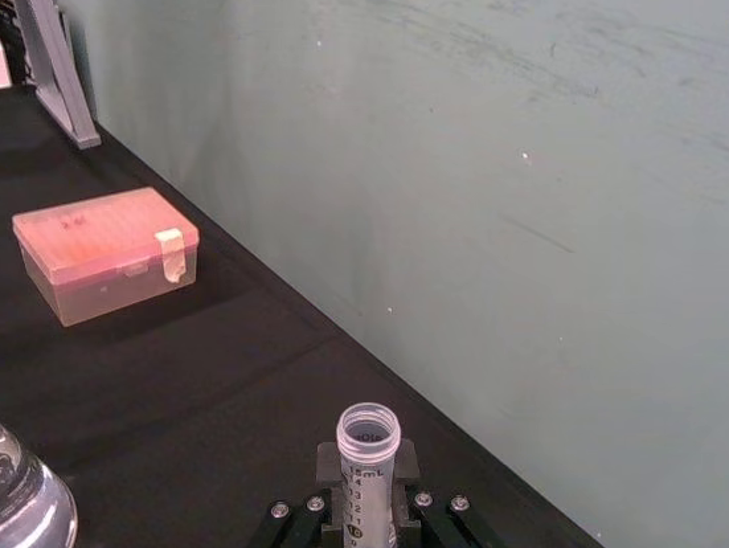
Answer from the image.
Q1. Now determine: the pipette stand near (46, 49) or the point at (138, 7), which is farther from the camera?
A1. The point at (138, 7), I'd say.

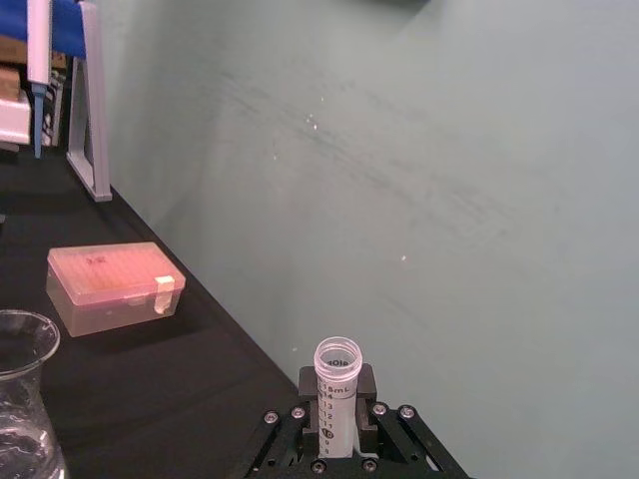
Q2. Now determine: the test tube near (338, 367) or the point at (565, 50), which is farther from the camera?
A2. The point at (565, 50), I'd say.

